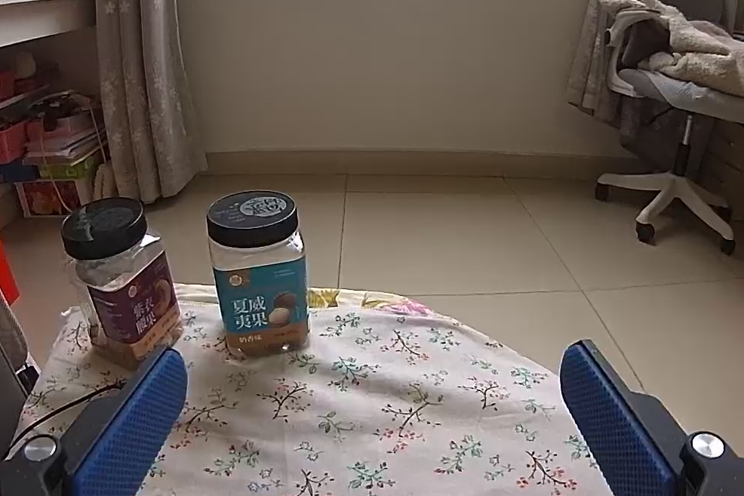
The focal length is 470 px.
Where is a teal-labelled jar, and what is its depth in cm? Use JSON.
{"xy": [257, 276], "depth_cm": 43.7}
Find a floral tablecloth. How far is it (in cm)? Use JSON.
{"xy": [354, 484], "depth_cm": 34.6}
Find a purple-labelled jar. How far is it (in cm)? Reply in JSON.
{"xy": [121, 280], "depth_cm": 39.8}
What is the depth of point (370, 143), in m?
1.673
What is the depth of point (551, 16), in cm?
146.8
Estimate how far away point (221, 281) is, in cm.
43.1
